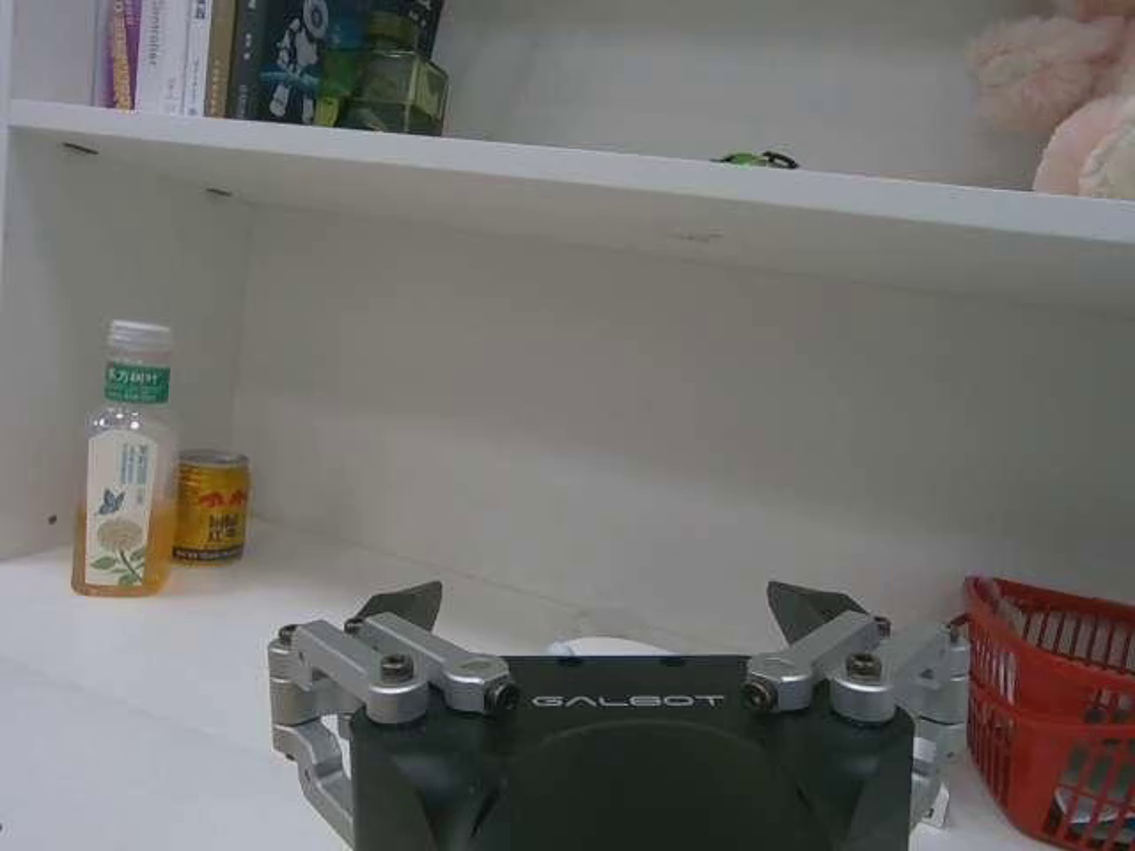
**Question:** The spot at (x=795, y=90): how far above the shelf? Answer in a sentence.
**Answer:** The spot at (x=795, y=90) is 460 mm above the shelf.

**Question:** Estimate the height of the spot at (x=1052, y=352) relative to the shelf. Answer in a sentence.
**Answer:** Relative to the shelf, the height of the spot at (x=1052, y=352) is 280 mm.

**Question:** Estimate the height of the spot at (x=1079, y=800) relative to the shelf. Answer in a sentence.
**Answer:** The spot at (x=1079, y=800) is 21 mm above the shelf.

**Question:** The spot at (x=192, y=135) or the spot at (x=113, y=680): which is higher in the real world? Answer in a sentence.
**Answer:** The one that's higher is the spot at (x=192, y=135).

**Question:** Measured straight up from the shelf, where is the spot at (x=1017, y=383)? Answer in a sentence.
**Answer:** Relative to the shelf, the height of the spot at (x=1017, y=383) is 253 mm.

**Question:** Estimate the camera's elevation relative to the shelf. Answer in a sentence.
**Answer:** The camera is 231 mm above the shelf.

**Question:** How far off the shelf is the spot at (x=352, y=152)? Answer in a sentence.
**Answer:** The spot at (x=352, y=152) is 327 mm above the shelf.

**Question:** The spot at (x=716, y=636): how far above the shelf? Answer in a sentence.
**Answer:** The spot at (x=716, y=636) is 0 mm above the shelf.

